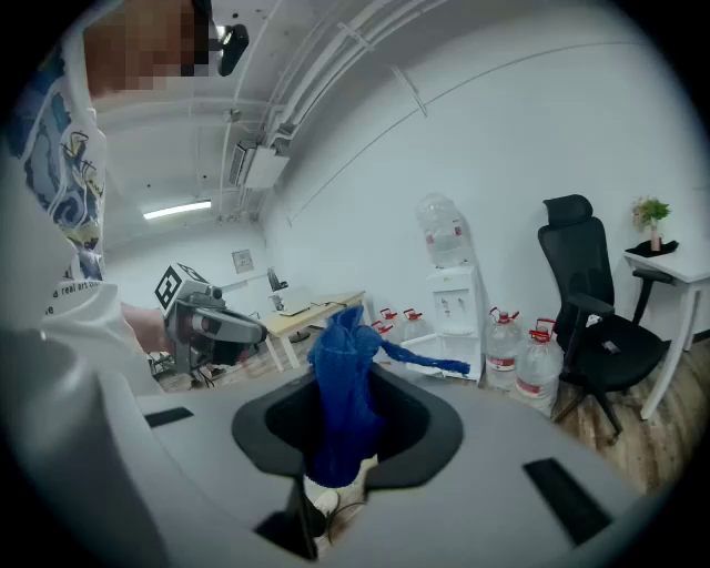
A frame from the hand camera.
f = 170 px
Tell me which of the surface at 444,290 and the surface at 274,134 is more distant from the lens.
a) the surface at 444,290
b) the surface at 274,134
b
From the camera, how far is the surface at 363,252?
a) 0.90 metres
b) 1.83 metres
b
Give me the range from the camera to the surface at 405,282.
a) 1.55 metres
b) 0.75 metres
a
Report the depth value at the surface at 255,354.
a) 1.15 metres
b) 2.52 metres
b
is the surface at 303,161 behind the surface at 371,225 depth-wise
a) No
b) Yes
b
